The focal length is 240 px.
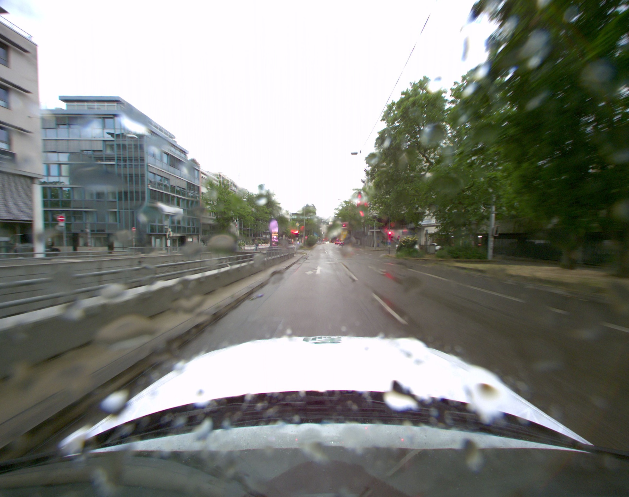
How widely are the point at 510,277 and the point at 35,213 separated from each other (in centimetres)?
3287

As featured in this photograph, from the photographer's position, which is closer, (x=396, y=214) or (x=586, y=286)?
(x=586, y=286)

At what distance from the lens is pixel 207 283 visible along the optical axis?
672 cm

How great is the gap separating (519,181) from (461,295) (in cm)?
685

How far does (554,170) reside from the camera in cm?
867

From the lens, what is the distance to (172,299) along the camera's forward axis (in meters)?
5.15

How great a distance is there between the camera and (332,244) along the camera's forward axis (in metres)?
59.8

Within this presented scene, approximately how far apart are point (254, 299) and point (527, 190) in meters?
12.1

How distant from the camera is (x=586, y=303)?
608 cm

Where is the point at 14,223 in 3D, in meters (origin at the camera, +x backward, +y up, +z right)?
(-19.56, 1.90, -25.30)

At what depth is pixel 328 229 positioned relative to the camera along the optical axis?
5989 cm

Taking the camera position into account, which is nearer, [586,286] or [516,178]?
[586,286]

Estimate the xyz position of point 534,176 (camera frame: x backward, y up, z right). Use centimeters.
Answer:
(-1029, 304, 944)

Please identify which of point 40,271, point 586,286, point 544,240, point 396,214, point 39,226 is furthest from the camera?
point 396,214

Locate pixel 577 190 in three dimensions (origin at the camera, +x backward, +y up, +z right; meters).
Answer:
(-8.77, 2.07, 9.64)

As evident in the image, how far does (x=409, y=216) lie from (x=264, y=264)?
68.6ft

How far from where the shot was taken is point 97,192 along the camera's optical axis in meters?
35.7

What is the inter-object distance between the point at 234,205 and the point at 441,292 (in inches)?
1683

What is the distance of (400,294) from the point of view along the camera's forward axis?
7.23m

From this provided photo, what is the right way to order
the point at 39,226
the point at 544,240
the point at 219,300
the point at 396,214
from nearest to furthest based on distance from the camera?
the point at 219,300 → the point at 39,226 → the point at 544,240 → the point at 396,214

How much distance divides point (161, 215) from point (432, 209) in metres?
39.1

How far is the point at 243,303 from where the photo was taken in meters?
6.63

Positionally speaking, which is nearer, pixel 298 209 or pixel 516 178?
pixel 516 178
